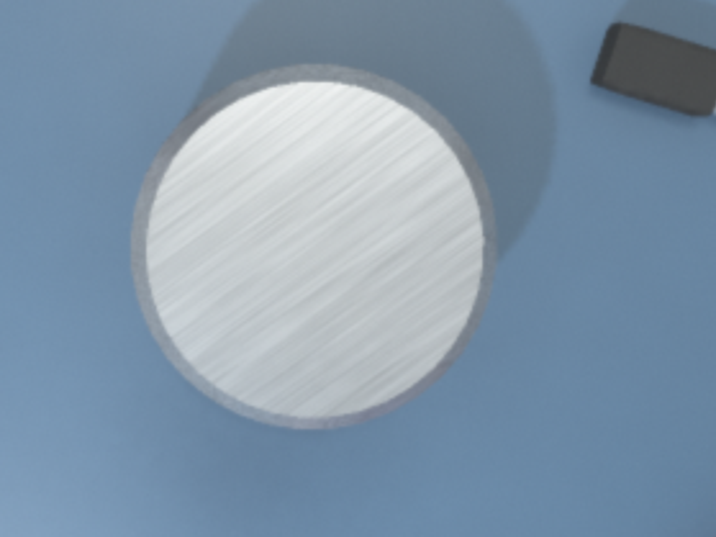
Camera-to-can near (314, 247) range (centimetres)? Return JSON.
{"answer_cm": 25.8}
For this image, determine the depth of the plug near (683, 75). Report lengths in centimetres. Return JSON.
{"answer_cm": 28.3}
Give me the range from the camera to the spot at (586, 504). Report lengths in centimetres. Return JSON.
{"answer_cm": 31.0}
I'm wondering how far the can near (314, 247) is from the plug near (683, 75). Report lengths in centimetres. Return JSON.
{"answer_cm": 10.1}
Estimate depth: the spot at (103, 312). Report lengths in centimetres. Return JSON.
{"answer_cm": 29.1}
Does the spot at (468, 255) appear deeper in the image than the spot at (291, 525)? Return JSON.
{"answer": false}
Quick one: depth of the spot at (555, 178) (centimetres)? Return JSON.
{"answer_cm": 29.7}
